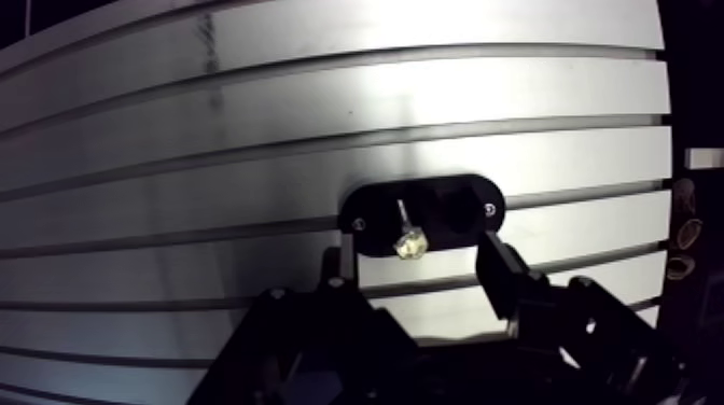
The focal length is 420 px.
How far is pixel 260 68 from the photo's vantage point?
24.7 cm

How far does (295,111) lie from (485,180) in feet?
0.41

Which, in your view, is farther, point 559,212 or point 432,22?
point 559,212

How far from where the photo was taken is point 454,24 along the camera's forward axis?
9.21 inches

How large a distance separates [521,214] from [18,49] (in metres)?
0.40

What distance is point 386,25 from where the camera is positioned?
0.23 metres

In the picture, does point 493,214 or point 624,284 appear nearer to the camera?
point 493,214

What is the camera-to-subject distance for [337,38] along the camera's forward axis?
23.8 centimetres

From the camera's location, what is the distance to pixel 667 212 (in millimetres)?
254

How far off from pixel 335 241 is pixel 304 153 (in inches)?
2.31

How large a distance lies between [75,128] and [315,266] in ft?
0.66

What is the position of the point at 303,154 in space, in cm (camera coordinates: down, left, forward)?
(-3.2, 2.7, 25.3)

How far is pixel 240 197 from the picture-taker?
0.849ft

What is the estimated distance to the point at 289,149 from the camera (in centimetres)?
25.7

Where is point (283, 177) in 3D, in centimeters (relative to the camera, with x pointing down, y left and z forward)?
(-1.8, 3.9, 25.6)

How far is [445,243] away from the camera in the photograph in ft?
0.80

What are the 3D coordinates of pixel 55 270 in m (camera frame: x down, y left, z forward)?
(0.052, 0.238, 0.274)

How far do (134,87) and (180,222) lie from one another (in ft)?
0.32

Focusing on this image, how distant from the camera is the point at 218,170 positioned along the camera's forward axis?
255mm

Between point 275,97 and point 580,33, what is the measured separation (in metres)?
0.21

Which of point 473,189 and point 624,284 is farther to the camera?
point 624,284
